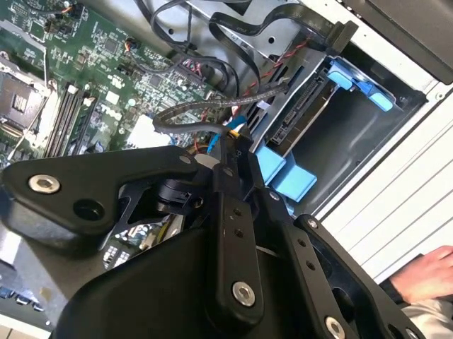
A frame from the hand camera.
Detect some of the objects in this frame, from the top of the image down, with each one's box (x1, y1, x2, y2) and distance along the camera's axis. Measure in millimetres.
- green circuit board: [0, 0, 219, 161]; 336 mm
- black plastic panel: [344, 0, 453, 84]; 152 mm
- black ribbon cable: [209, 4, 333, 88]; 131 mm
- black memory slot: [44, 85, 84, 157]; 324 mm
- black plastic panel: [293, 90, 417, 215]; 241 mm
- black memory slot: [72, 100, 97, 155]; 348 mm

